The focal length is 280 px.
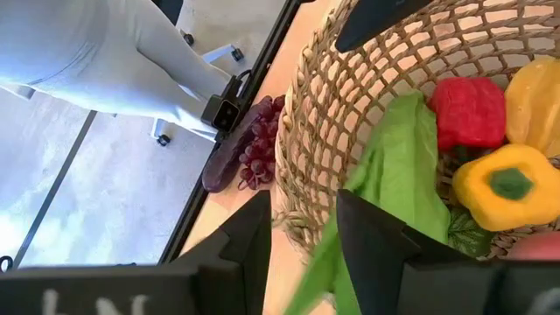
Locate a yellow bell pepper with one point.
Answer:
(507, 185)

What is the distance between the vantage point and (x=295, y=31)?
0.456 m

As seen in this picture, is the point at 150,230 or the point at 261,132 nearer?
the point at 261,132

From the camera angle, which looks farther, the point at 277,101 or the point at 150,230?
the point at 150,230

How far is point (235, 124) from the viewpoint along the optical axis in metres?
0.429

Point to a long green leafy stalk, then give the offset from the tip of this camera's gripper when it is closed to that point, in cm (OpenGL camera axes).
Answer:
(398,171), offset (7.6, 0.8, -9.7)

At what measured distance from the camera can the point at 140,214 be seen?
1.447m

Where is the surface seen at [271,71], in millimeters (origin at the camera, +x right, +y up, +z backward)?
(-13, 138, -455)

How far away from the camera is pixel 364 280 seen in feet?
0.283

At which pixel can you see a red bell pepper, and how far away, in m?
[470,112], 0.265 m

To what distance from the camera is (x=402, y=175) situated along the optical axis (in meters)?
0.202

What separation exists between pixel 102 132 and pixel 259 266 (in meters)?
1.957

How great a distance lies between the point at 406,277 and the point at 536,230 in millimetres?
291

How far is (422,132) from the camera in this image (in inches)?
9.27

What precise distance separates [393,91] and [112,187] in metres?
1.659

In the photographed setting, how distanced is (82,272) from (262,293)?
2.42 inches

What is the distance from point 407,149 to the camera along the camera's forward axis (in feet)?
0.707

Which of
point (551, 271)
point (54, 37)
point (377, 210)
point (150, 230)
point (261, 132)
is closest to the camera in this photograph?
point (551, 271)

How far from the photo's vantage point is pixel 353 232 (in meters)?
0.092

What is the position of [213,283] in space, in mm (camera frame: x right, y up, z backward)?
(-10, -19, -42)
